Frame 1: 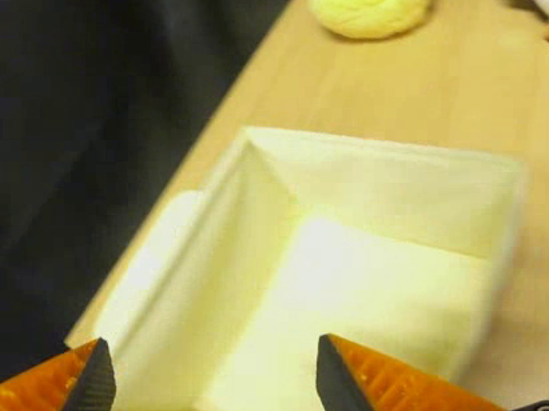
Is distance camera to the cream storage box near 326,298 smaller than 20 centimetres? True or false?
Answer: false
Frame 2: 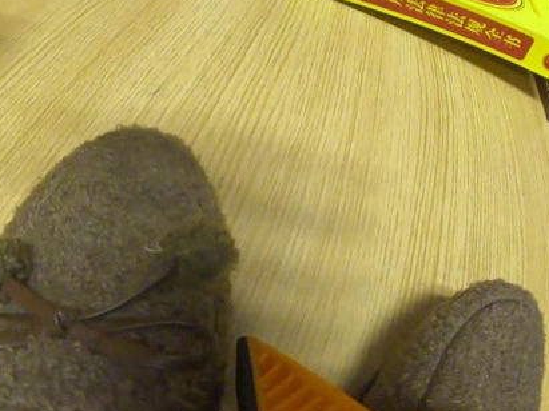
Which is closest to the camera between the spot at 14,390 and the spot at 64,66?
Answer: the spot at 14,390
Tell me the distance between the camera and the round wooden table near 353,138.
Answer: 24.9 centimetres
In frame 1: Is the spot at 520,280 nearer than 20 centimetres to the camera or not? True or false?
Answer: false
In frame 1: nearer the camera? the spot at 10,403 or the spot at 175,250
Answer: the spot at 10,403
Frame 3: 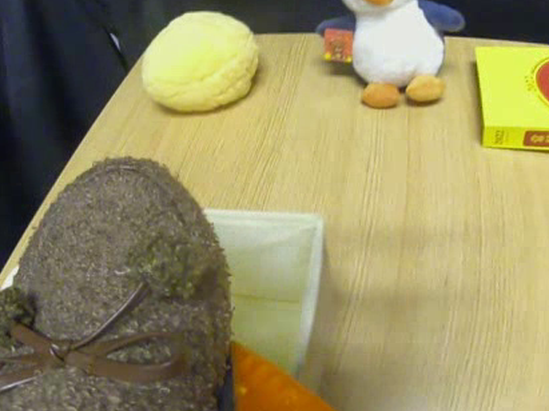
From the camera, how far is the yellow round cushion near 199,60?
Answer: 51.0 centimetres
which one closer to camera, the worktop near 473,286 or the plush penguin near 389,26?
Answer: the worktop
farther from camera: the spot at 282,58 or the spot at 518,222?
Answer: the spot at 282,58
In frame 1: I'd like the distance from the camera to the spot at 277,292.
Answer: 39.5 centimetres
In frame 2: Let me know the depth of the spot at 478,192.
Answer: 25.1 centimetres
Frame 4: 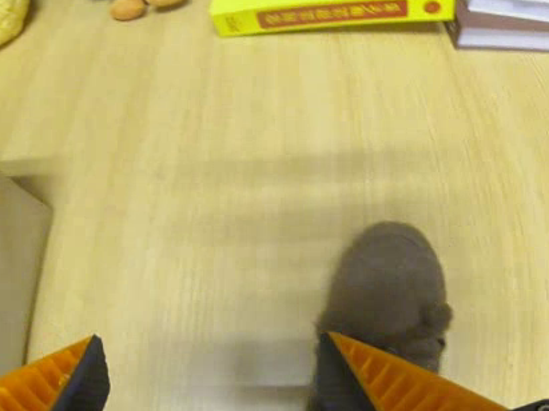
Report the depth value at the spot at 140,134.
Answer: 40.1 centimetres
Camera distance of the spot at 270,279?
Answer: 32.8 centimetres
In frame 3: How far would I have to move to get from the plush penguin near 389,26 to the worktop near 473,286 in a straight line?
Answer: 34.5 centimetres
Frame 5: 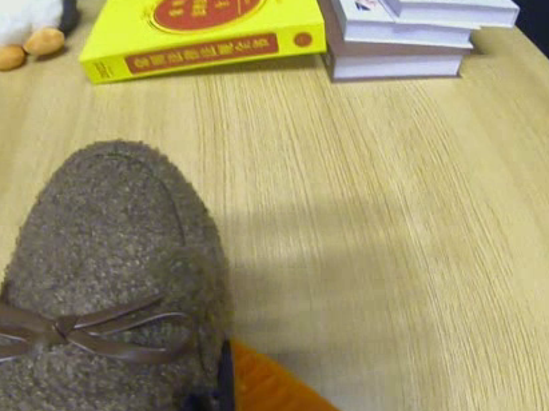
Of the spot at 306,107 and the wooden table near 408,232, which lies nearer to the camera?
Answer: the wooden table near 408,232
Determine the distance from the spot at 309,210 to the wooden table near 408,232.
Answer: 8.0 centimetres
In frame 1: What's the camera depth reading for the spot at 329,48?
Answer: 55.0 centimetres
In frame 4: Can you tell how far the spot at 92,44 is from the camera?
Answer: 47.3 centimetres
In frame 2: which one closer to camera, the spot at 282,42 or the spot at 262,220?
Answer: the spot at 262,220
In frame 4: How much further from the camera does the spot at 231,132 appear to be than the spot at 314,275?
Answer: 6.6 centimetres
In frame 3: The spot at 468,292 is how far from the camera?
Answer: 37.5 centimetres
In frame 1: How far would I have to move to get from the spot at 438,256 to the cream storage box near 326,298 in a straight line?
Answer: 10.5 centimetres
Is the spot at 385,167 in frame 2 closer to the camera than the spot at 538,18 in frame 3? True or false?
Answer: true
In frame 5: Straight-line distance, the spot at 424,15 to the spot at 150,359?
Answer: 42.0 centimetres
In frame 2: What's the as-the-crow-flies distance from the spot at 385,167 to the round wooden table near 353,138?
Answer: 2.7 centimetres
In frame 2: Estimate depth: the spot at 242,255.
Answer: 19.6 centimetres
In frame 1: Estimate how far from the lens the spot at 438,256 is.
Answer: 35.0 centimetres
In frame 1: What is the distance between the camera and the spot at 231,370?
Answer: 37.4 centimetres
